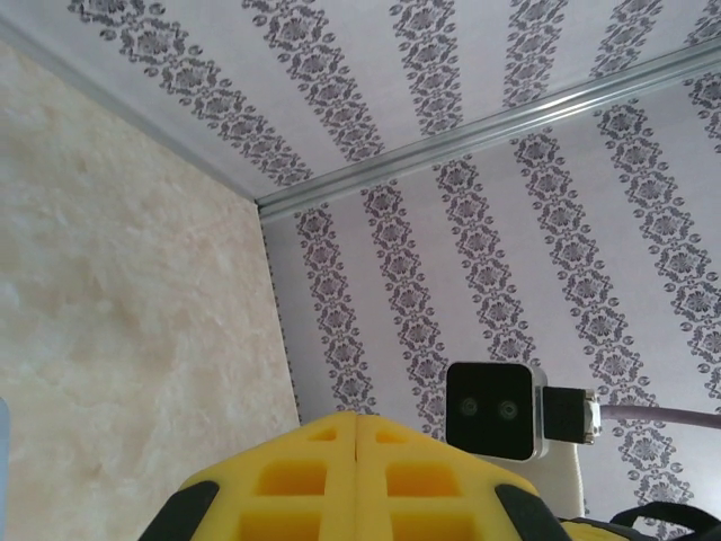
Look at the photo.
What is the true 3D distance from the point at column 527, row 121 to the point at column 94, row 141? 633 mm
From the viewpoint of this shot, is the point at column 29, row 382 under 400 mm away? yes
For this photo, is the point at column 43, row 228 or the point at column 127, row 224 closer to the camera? the point at column 43, row 228
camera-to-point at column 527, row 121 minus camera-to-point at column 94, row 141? 312 mm
